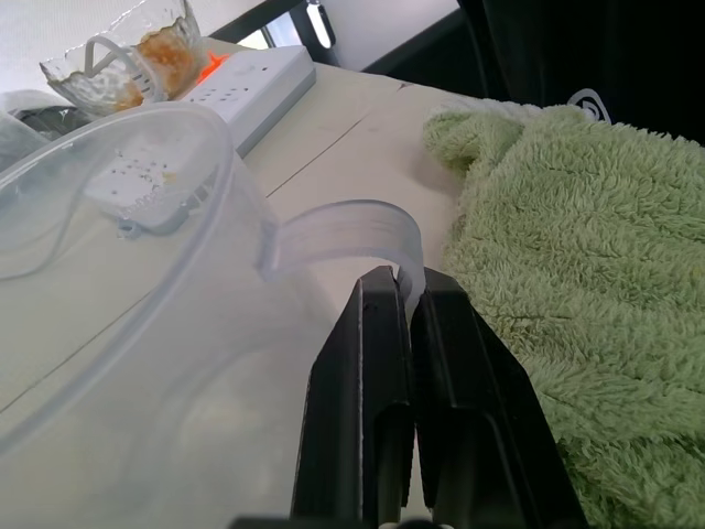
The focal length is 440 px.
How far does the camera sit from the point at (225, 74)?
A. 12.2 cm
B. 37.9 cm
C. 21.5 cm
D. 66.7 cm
B
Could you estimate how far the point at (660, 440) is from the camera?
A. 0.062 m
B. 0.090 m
B
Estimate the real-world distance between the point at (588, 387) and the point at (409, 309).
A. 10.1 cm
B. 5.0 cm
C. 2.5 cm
B
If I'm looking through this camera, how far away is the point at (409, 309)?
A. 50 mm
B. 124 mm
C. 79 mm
C
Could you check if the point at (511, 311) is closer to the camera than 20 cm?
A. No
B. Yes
B
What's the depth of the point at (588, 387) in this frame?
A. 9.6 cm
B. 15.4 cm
A
